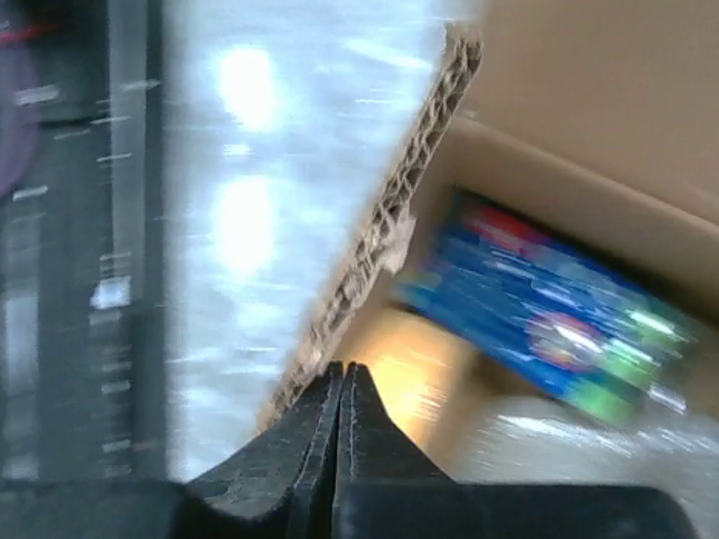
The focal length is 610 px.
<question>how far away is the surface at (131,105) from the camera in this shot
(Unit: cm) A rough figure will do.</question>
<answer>41cm</answer>
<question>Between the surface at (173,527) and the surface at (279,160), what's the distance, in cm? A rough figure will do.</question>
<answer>38cm</answer>
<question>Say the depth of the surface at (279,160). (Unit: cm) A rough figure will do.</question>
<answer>40cm</answer>
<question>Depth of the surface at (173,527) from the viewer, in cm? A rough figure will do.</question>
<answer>3cm</answer>
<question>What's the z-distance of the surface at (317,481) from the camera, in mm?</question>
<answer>79mm</answer>
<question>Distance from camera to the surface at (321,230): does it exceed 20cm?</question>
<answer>yep</answer>
